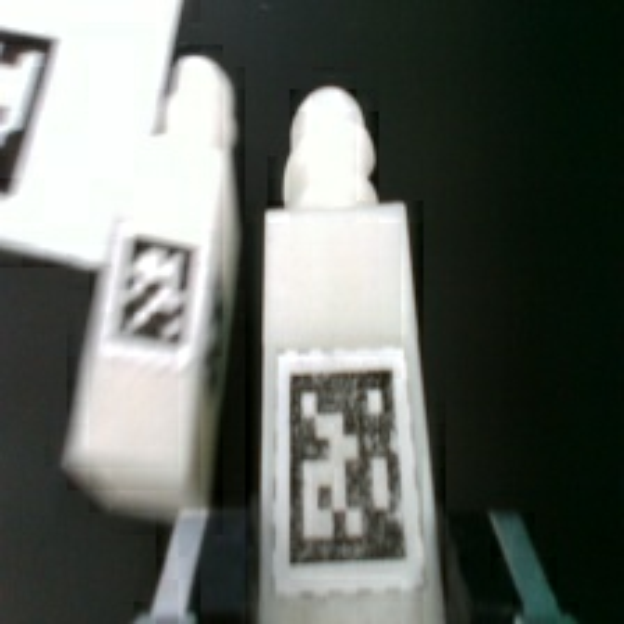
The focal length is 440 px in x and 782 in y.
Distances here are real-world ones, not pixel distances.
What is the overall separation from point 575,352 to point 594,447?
0.017 m

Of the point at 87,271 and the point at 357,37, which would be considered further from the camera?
the point at 357,37

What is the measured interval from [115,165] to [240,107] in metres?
0.045

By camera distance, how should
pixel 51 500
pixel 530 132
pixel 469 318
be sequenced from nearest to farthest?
pixel 51 500
pixel 469 318
pixel 530 132

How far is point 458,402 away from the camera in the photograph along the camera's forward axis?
13.3 cm

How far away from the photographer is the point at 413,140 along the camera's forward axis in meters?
0.159

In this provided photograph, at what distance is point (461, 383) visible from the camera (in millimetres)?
135

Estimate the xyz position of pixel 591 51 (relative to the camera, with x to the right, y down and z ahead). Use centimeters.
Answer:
(11.0, -5.7, 17.5)

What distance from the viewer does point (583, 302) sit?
0.471 feet

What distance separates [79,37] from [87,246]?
5.7 centimetres

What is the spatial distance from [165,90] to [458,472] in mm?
126

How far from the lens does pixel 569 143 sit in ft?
0.528

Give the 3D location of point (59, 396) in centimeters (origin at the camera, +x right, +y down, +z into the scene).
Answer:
(-7.5, 1.5, 12.9)

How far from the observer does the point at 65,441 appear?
126 millimetres

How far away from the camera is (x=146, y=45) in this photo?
0.169 meters

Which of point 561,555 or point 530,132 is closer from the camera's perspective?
point 561,555

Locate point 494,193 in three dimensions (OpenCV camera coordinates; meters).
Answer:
(0.062, -0.022, 0.154)

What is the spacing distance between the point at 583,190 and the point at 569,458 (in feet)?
0.191

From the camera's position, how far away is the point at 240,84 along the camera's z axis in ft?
0.538

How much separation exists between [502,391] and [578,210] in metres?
0.051

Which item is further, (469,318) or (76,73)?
(76,73)

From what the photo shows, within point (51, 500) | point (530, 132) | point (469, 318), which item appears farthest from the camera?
point (530, 132)

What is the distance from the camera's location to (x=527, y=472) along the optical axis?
0.420 ft
